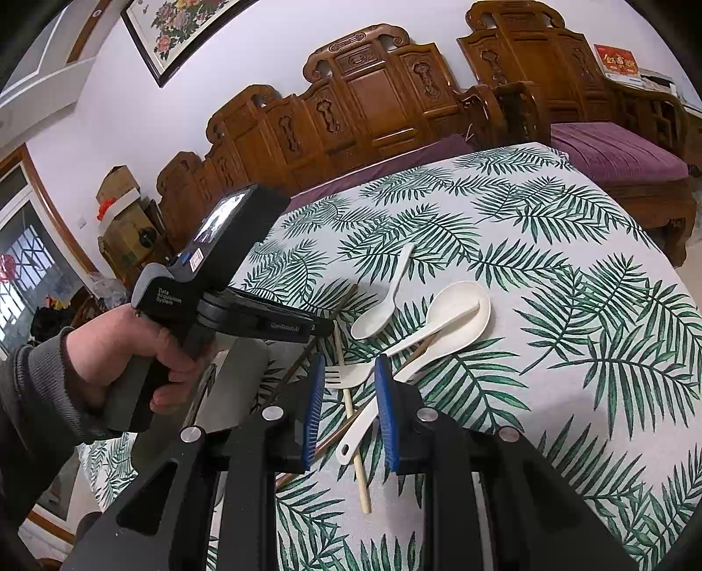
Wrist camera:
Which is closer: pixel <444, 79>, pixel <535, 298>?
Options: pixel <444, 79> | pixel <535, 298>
pixel <535, 298>
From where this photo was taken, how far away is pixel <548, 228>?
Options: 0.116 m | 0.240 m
0.240 m
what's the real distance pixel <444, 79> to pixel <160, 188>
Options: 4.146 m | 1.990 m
1.990 m
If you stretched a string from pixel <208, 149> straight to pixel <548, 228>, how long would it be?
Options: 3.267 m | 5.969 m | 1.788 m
1.788 m
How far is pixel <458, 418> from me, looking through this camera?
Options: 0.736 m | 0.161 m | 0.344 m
0.161 m
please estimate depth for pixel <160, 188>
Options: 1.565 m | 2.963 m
1.565 m
